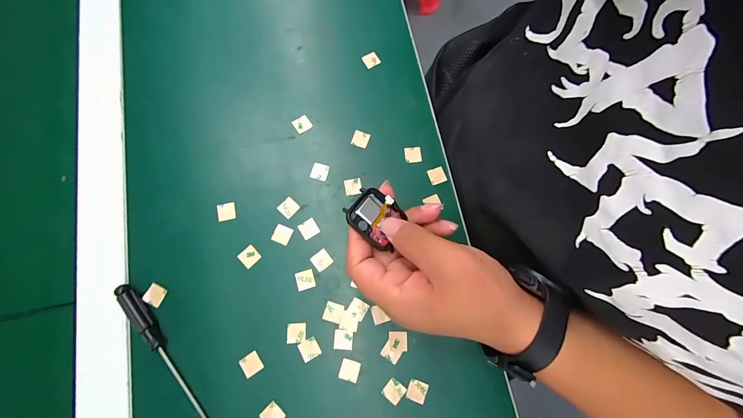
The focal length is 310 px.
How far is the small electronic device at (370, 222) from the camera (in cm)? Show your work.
Endpoints: (344, 208), (391, 251)
True size ~ 4.9 cm
Apparent size = sqrt((391 - 344)**2 + (251 - 208)**2) = 64 px
Depth = focal length * true size / apparent size = 310 * 4.9 / 64 = 23.7 cm
